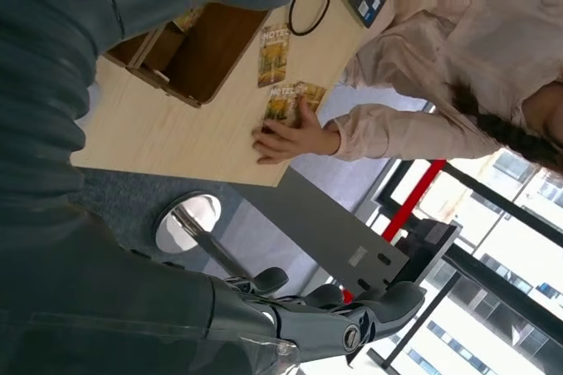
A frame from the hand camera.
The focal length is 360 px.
What's the camera's distance to the card at <276, 33>? A rough figure will do. Say it as you would aloud. forty-six centimetres
So how long's the card at <276, 33>? A rough figure will do. Say it as you would aloud. eight centimetres
